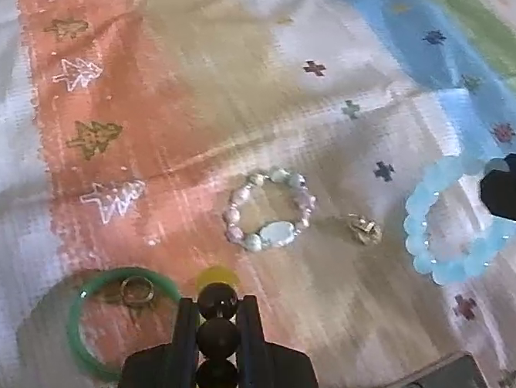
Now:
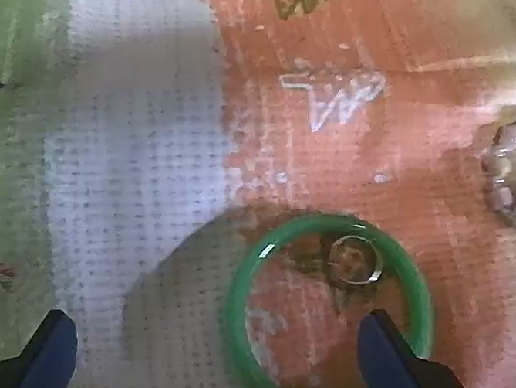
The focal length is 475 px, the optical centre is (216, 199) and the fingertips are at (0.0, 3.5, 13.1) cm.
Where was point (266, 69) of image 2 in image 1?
[73, 195]
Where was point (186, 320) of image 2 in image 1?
[50, 340]
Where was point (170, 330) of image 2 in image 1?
[43, 347]
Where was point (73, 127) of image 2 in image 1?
out of view
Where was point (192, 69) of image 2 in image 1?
[32, 203]
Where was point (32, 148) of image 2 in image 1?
out of view
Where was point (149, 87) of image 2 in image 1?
[11, 217]
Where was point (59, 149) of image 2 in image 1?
out of view
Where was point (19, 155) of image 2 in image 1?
out of view
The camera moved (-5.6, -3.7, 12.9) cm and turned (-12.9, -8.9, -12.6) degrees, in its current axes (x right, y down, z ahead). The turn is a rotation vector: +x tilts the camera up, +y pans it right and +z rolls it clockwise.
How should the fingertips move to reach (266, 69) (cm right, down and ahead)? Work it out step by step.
Same point in image 1: (73, 195)
Lens distortion: too large to triangulate
Estimated depth ≈ 17.9 cm
Right of the camera ≈ 2.0 cm
Down from the camera ≈ -5.0 cm
Offset = (right, down, depth) - fingertips = (2.0, -5.0, 17.9) - (0.0, 3.5, 13.1) = (2.0, -8.5, 4.8) cm
Would the fingertips close on that exact spot? no
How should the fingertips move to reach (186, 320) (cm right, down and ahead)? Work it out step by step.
Same point in image 1: (50, 340)
Lens distortion: too large to triangulate
Estimated depth ≈ 15.4 cm
Right of the camera = (x - centre x) × depth / focal length = (186 - 216) × 15.4 / 475 = -1.0 cm
Down from the camera = (y - centre y) × depth / focal length = (320 - 199) × 15.4 / 475 = 3.9 cm
Offset = (right, down, depth) - fingertips = (-1.0, 3.9, 15.4) - (0.0, 3.5, 13.1) = (-1.0, 0.4, 2.3) cm
Would the fingertips close on that exact spot? no
